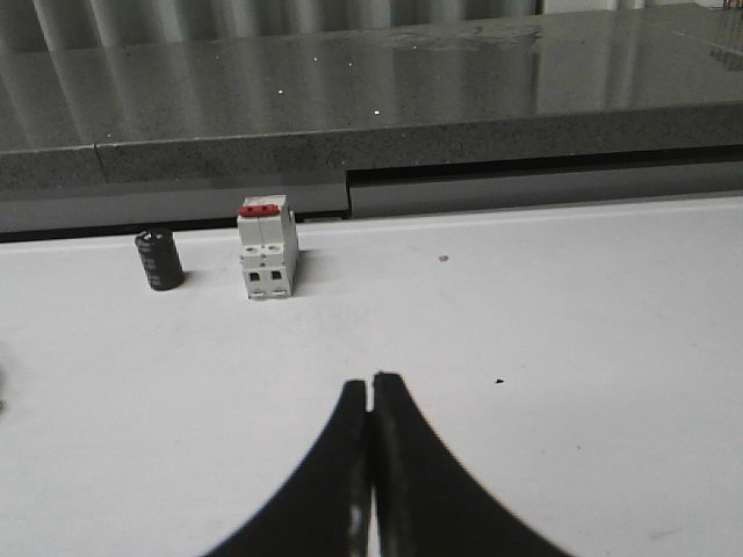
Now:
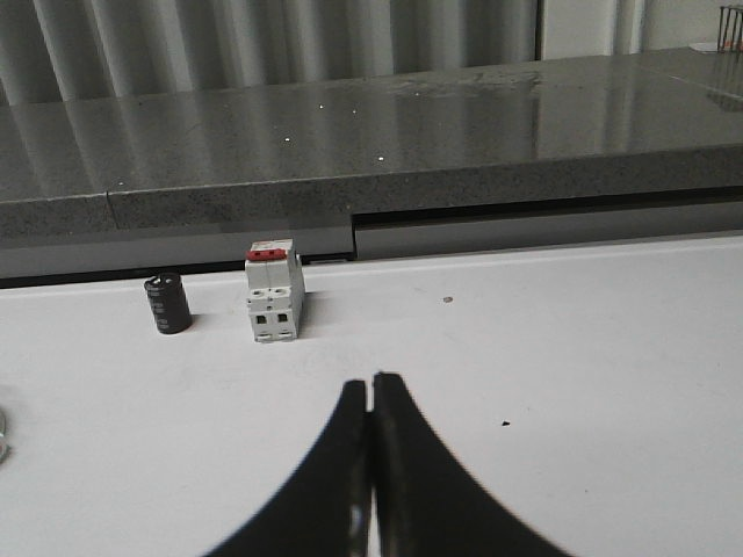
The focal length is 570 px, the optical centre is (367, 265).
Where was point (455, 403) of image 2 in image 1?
[449, 360]
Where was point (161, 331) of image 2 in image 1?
[154, 287]
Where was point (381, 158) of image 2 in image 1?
[377, 112]
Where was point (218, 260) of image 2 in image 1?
[210, 217]
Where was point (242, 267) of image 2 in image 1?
[233, 224]
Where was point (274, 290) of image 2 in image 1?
[267, 247]
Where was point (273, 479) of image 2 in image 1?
[267, 434]
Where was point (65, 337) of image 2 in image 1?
[55, 292]
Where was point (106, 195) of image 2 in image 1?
[94, 147]
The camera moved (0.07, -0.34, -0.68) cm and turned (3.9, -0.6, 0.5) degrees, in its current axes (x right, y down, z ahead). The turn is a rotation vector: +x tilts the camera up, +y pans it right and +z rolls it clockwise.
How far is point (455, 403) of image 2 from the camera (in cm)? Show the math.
Same point in image 1: (449, 360)
Lens distortion: small
With the camera's turn undone = (449, 360) rotated by (-3.9, 0.6, -0.5) degrees = (457, 400)
Parallax in y = 400 - 403 = -3 px, too small to triangulate
Depth by eye ~ 38.7 cm
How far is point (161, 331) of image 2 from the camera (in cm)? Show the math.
Same point in image 1: (154, 287)
Lens distortion: small
With the camera's turn undone = (154, 287) rotated by (-3.9, 0.6, -0.5) degrees = (160, 328)
Parallax in y = 328 - 331 = -3 px, too small to triangulate
Depth by eye ~ 49.9 cm
